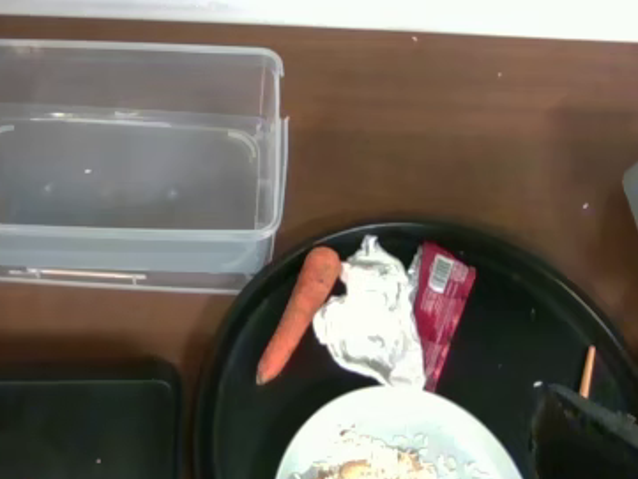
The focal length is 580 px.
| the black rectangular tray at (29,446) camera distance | 42.6 centimetres |
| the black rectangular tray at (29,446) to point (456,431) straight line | 32.9 centimetres |
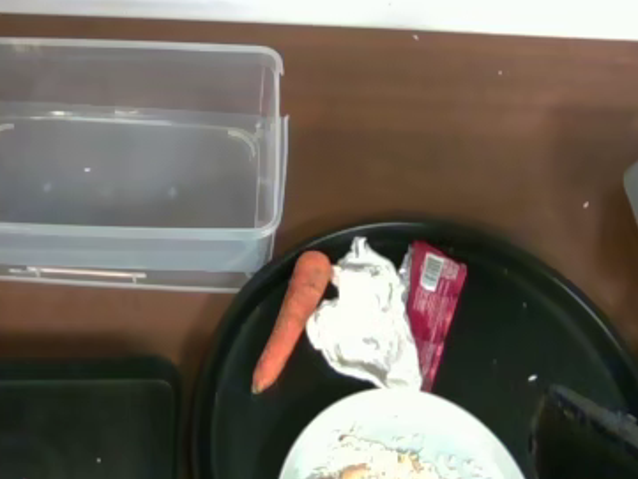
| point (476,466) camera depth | 45.2 centimetres |
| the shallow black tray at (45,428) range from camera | 43.2 centimetres |
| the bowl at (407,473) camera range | 44.4 centimetres |
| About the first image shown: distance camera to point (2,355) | 45.5 centimetres |
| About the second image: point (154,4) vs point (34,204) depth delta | 11.7 centimetres |
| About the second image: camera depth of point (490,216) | 57.3 centimetres |
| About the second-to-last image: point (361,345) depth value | 47.9 centimetres |
